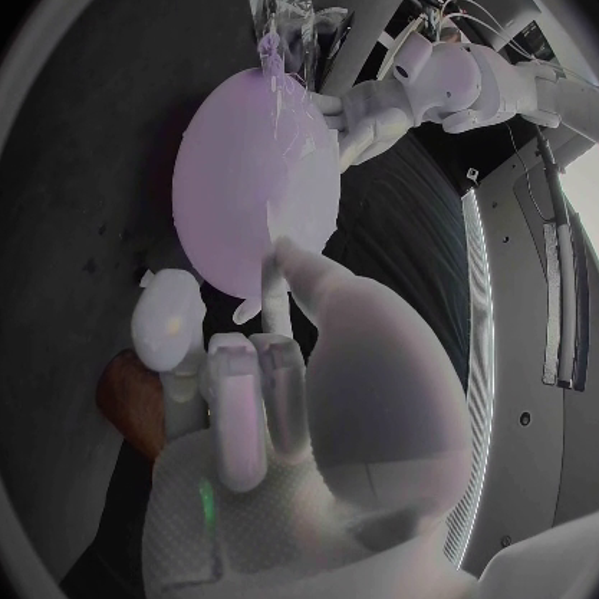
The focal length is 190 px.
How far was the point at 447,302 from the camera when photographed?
1.142 metres

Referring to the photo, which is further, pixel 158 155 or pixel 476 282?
pixel 476 282

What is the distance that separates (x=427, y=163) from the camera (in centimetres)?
161.3

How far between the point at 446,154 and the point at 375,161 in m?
1.371

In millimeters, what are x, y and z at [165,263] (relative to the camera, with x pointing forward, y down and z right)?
(219, -40, -174)

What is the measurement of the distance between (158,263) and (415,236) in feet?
4.577

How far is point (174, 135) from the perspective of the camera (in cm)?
13.1

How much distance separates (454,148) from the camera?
1552 mm

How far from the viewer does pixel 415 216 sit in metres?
1.226

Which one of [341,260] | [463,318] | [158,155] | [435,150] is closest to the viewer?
[158,155]

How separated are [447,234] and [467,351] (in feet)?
2.693

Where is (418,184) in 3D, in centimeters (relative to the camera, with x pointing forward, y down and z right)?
(138.4, -81.7, 101.6)

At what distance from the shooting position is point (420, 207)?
128.5cm

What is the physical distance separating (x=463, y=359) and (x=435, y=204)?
1106mm

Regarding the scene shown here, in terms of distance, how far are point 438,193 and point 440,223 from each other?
1.287 ft

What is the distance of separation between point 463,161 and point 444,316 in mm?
1768

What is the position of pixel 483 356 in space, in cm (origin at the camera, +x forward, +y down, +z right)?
(101.5, 32.1, 136.4)

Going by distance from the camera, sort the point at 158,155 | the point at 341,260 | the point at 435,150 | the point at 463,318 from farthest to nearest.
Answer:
1. the point at 435,150
2. the point at 463,318
3. the point at 341,260
4. the point at 158,155

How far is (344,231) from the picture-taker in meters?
0.931

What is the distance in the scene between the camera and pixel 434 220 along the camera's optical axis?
1.336 m

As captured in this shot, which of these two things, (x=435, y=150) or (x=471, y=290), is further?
(x=435, y=150)

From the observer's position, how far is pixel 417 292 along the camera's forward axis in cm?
103.3

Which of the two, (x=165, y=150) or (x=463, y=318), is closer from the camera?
(x=165, y=150)
